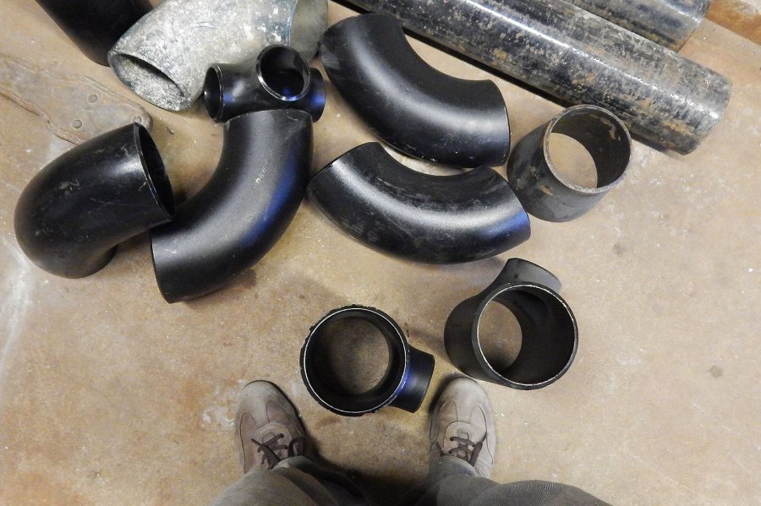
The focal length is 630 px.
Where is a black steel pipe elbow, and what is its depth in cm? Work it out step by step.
Position in the image: (418, 207)
Opposite edges: (309, 185), (530, 231)
Size in the image = √((530 − 309)² + (231 − 185)²) = 226 px
Real size ≈ 39.1 cm
Distance from the camera = focal length × real size ÷ size in the image = 630 × 39.1 ÷ 226 = 109.0 cm
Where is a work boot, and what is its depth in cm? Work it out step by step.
Position in the image: (463, 426)
Opposite edges: (455, 378), (478, 475)
Size in the image = √((478 − 455)² + (475 − 378)²) = 100 px
Real size ≈ 18.1 cm
Distance from the camera = focal length × real size ÷ size in the image = 630 × 18.1 ÷ 100 = 114.0 cm
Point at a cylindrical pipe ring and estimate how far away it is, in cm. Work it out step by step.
Position in the image: (392, 382)
Opposite edges: (301, 355), (429, 380)
Size in the image = √((429 − 301)² + (380 − 355)²) = 130 px
Real size ≈ 21.5 cm
Distance from the camera = focal length × real size ÷ size in the image = 630 × 21.5 ÷ 130 = 104.2 cm
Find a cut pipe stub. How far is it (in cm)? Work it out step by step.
Position in the image: (533, 324)
Opposite edges: (449, 356), (569, 307)
Size in the image = √((569 − 449)² + (356 − 307)²) = 130 px
Real size ≈ 22.5 cm
Distance from the camera = focal length × real size ÷ size in the image = 630 × 22.5 ÷ 130 = 109.0 cm
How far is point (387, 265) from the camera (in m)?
1.20
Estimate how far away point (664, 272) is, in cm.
124.8
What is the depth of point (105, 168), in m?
1.00
